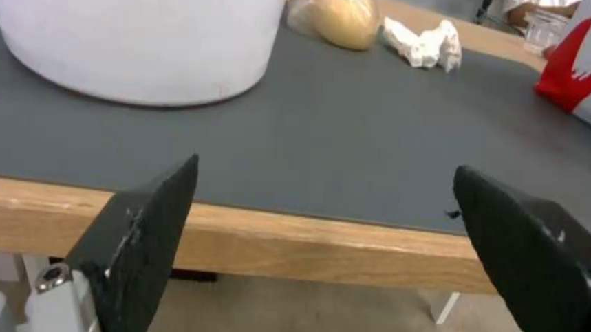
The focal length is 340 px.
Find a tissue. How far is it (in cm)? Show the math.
Location: (437, 45)
Opposite edges: (387, 43), (460, 46)
Apparent size = sqrt((460 - 387)^2 + (46 - 43)^2) = 73 px
Actual size ≈ 9.1 cm
Depth = focal length * actual size / apparent size = 340 * 9.1 / 73 = 42.4 cm
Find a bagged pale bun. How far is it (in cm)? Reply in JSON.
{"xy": [346, 14], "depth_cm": 37.0}
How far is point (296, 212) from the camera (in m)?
0.18
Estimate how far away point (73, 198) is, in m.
0.15
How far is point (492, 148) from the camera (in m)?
0.29
